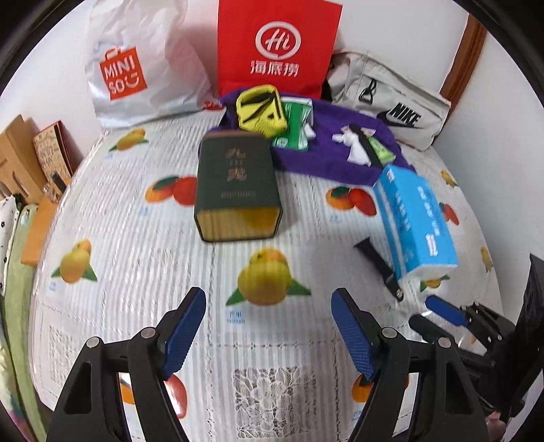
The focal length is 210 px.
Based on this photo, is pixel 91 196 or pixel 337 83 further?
pixel 337 83

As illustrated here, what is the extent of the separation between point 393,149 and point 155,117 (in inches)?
18.46

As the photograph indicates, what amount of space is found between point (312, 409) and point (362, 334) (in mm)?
147

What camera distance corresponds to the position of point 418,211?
0.213 meters

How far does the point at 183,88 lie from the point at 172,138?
0.103 metres

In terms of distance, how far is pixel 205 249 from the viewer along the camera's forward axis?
219 millimetres

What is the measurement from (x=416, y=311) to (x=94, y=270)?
40.3cm

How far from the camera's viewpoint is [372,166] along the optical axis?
0.971 ft

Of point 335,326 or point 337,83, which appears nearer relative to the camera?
point 335,326

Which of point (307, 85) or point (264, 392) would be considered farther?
point (307, 85)

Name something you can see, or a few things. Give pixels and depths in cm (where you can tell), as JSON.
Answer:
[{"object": "blue tissue pack", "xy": [413, 217], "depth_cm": 20.9}, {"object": "dark green box", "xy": [234, 183], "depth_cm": 18.7}, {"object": "red paper bag", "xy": [277, 47]}, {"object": "yellow pouch", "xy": [260, 107], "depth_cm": 28.1}, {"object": "purple cloth", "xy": [326, 159], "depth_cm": 26.7}, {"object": "fruit-print tablecloth", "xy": [136, 255], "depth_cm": 20.4}]

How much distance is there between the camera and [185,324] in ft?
0.278

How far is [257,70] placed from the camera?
32.1 cm

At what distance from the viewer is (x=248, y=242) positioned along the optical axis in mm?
230

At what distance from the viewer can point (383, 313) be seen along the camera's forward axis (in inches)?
8.00

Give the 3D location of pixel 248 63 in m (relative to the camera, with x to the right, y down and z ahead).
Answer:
(-0.039, -0.340, 0.304)

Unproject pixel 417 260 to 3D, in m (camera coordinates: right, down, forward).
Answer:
(0.165, 0.027, 0.188)

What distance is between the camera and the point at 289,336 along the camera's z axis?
184mm
